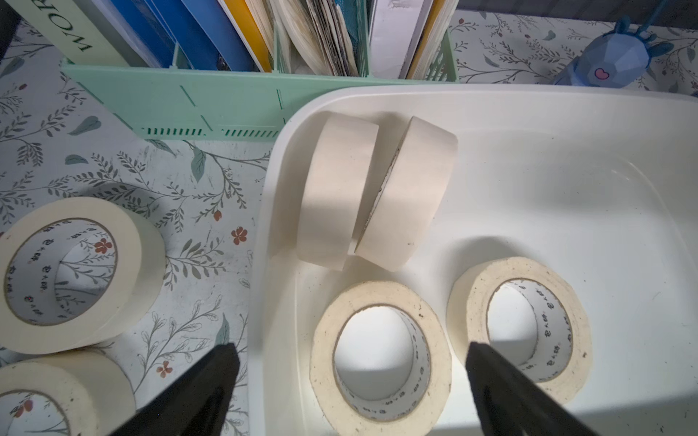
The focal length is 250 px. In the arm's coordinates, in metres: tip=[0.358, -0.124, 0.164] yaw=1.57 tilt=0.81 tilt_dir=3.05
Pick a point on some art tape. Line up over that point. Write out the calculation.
Art tape: at (405, 414)
Spot straight below the gripper: (335, 331)
Error right in the image ≈ 0.056 m
Error up in the image ≈ -0.057 m
Image right, in the arm's axes = (cos(yaw), sin(yaw)) = (cos(1.57), sin(1.57)) = (0.001, 1.000)
Image up, in the arm's axes = (-sin(yaw), cos(yaw)) = (-1.000, 0.001)
Move = error right * image right + error up * image up = 0.056 * (0.001, 1.000) + (-0.057) * (-1.000, 0.001) = (0.057, 0.056) m
New position = tip + move = (0.358, -0.124) + (0.057, 0.056) = (0.415, -0.068) m
Distance to move = sqrt(0.057^2 + 0.056^2) = 0.080 m
Lined up already (within 0.02 m)? 0.080 >= 0.02, so no
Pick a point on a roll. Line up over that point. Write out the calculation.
Roll: at (83, 251)
Spot straight below the gripper: (335, 331)
Error right in the image ≈ -0.241 m
Error up in the image ≈ 0.064 m
Image right, in the arm's axes = (cos(yaw), sin(yaw)) = (cos(1.57), sin(1.57)) = (0.001, 1.000)
Image up, in the arm's axes = (-sin(yaw), cos(yaw)) = (-1.000, 0.001)
Move = error right * image right + error up * image up = -0.241 * (0.001, 1.000) + 0.064 * (-1.000, 0.001) = (-0.064, -0.241) m
New position = tip + move = (0.358, -0.124) + (-0.064, -0.241) = (0.294, -0.365) m
Distance to move = sqrt((-0.064)^2 + (-0.241)^2) = 0.249 m
Lined up already (within 0.02 m)? 0.249 >= 0.02, so no
